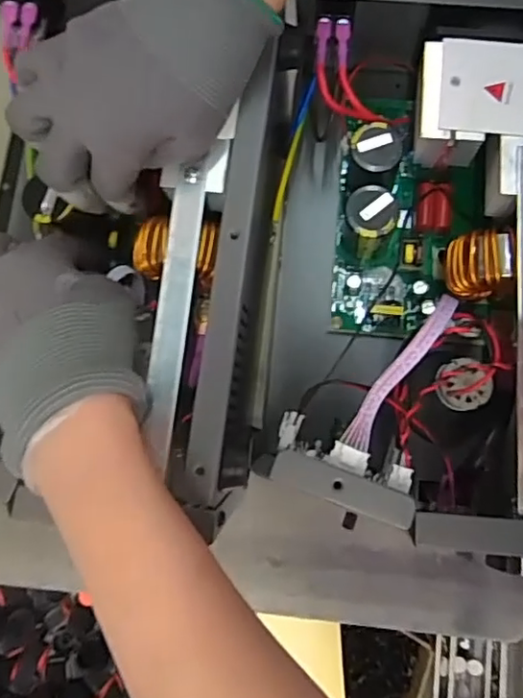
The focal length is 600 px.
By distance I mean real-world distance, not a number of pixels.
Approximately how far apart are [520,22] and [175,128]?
0.188 metres

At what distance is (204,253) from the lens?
31.4cm

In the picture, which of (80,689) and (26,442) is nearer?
(26,442)

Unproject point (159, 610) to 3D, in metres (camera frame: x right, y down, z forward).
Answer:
(-0.035, 0.091, 0.224)

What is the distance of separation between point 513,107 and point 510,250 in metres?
0.073

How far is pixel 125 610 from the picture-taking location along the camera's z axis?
231 millimetres

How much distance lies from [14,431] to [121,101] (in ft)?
0.472

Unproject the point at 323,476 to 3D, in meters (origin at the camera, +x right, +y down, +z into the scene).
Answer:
(0.028, 0.056, 0.270)

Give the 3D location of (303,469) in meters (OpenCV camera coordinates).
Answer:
(0.019, 0.053, 0.272)

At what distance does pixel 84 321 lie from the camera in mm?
260

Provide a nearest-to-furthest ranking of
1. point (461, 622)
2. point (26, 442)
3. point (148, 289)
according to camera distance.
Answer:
point (26, 442)
point (148, 289)
point (461, 622)

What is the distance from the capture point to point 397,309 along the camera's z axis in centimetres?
33.4

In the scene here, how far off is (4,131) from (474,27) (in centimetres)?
37.0

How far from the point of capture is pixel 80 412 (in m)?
0.239

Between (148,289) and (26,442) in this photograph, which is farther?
(148,289)

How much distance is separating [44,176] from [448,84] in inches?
8.20

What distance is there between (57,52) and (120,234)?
11.2cm

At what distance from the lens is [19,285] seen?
27.0 centimetres

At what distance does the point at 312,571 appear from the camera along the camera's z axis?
42.2 centimetres

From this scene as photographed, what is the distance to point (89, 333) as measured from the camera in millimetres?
257

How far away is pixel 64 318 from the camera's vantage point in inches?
10.18

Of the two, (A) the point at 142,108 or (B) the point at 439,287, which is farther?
(B) the point at 439,287

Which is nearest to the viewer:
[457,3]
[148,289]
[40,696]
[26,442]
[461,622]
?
[26,442]
